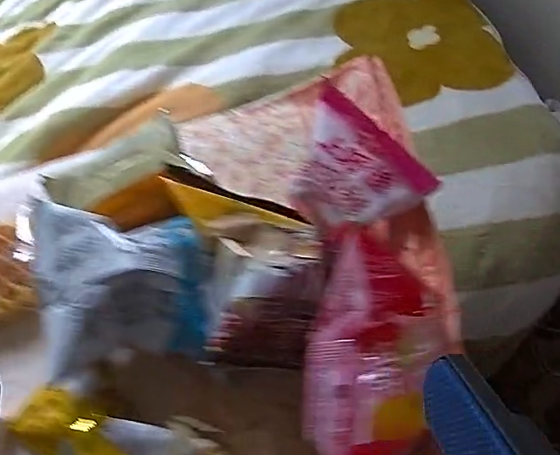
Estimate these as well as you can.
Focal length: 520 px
[request] in the picture how much farther away the point at <350, 259> is than the point at <387, 400>
Measure in cm. Return JSON.
[reply] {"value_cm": 3.6}
[request] is the point at <36, 441> further away than 10 cm from cam
Return JSON.
[reply] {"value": true}
[request] How far from the camera would you say the point at <462, 439> is in cm? Return JSON.
[reply] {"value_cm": 9.8}
